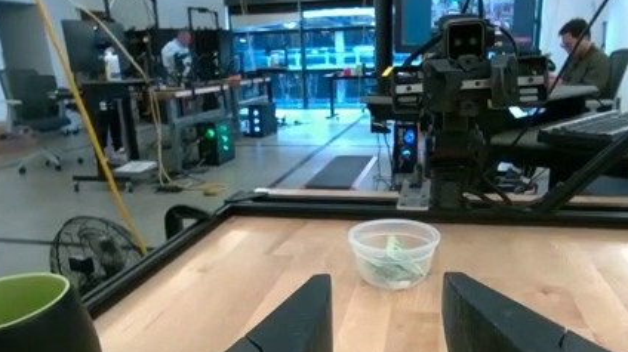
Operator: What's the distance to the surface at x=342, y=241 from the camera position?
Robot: I'd estimate 68.8 centimetres.
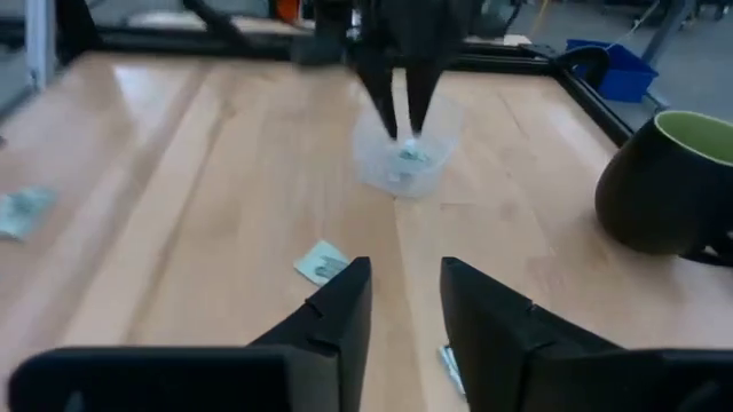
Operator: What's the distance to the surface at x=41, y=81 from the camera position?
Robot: I'd estimate 45.8 centimetres.
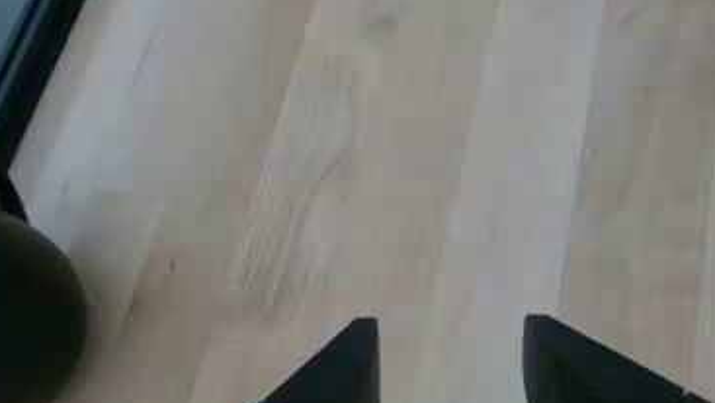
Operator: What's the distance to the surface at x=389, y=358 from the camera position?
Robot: I'd estimate 24.3 centimetres.
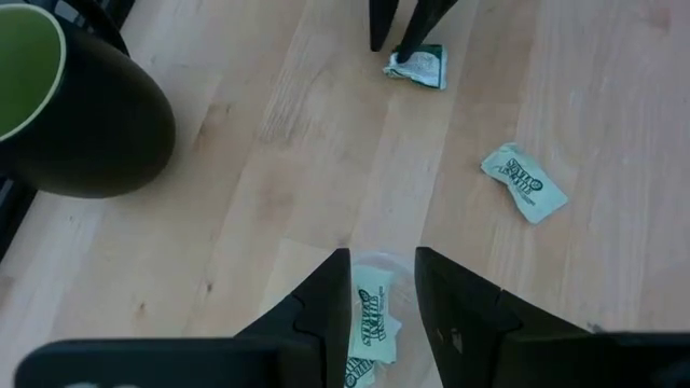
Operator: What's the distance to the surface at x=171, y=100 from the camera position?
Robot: I'd estimate 28.9 centimetres.
